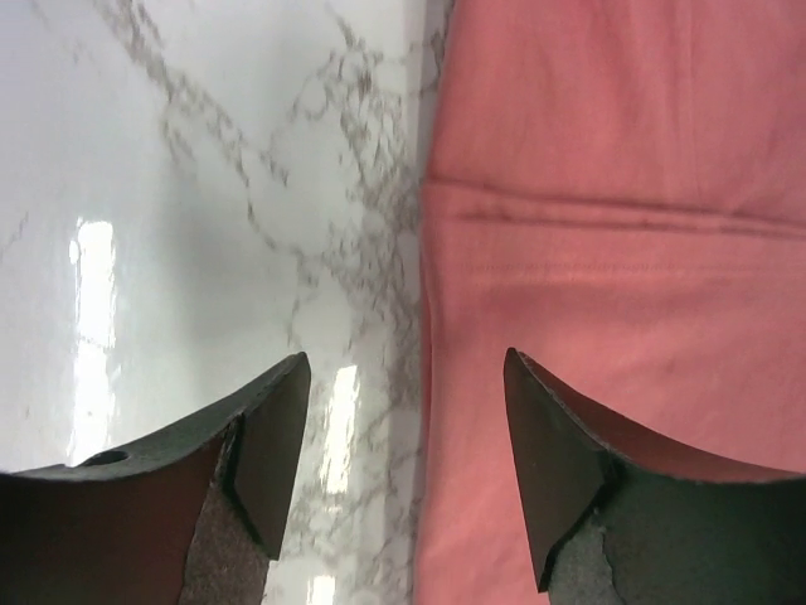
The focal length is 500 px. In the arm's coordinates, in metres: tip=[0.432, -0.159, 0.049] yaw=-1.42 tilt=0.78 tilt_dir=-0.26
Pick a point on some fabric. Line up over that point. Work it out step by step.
Fabric: at (613, 192)
Spot straight below the gripper: (370, 340)
Gap right in the picture ≈ 0.096 m
Gap up in the picture ≈ 0.053 m
Picture right, in the arm's axes = (cos(yaw), sin(yaw)) = (cos(-1.42), sin(-1.42)) = (0.150, -0.989)
Picture up, in the arm's axes = (-sin(yaw), cos(yaw)) = (0.989, 0.150)
Move = gap right * picture right + gap up * picture up = 0.096 * (0.150, -0.989) + 0.053 * (0.989, 0.150) = (0.067, -0.087) m
New position = tip + move = (0.432, -0.159) + (0.067, -0.087) = (0.499, -0.246) m
Distance to move = sqrt(0.067^2 + (-0.087)^2) = 0.110 m
Already lined up (within 0.02 m)? 0.110 >= 0.02, so no
